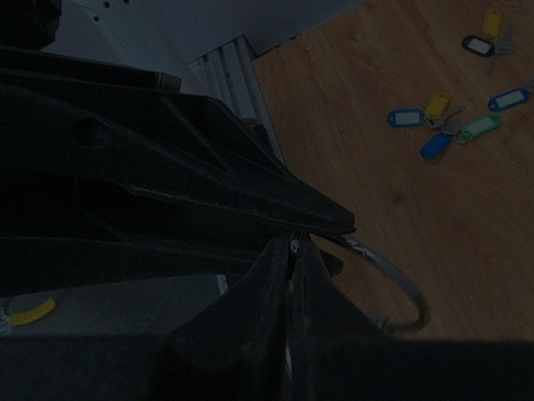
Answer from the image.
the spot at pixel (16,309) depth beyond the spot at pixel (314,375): 74.1cm
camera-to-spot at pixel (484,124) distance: 56.7cm
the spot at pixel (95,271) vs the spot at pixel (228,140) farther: the spot at pixel (228,140)
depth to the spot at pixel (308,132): 69.0cm
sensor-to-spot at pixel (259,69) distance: 79.4cm
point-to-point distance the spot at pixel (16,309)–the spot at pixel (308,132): 50.3cm
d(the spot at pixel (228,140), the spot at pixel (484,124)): 47.2cm
